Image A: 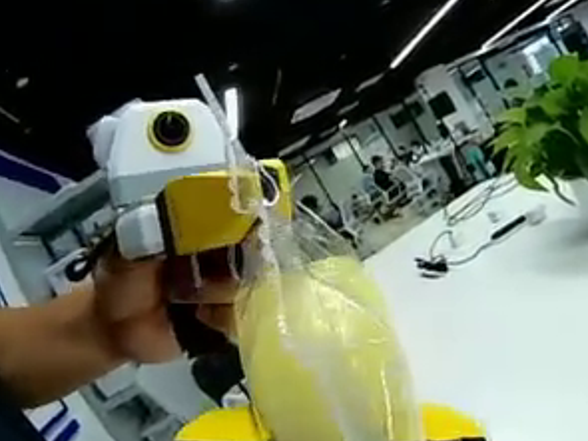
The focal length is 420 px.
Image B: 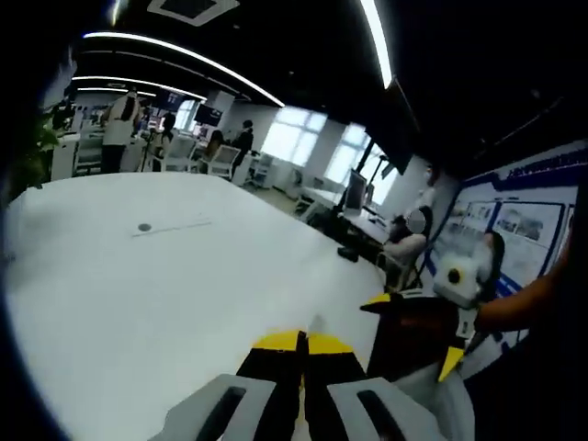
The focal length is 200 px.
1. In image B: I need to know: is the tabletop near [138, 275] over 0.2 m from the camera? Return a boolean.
True
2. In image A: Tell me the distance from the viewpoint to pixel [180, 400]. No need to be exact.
1.3 m
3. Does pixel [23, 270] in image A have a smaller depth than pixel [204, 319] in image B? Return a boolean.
False
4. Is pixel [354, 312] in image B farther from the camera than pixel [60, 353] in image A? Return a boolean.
True
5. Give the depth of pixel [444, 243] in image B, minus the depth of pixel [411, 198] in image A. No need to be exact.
-2.6 m
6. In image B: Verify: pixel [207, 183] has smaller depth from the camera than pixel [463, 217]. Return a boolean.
True
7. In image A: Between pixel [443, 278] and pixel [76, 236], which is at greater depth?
Pixel [76, 236]
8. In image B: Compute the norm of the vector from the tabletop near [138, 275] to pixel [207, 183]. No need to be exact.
0.8 m
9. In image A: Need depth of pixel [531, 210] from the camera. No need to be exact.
0.9 m
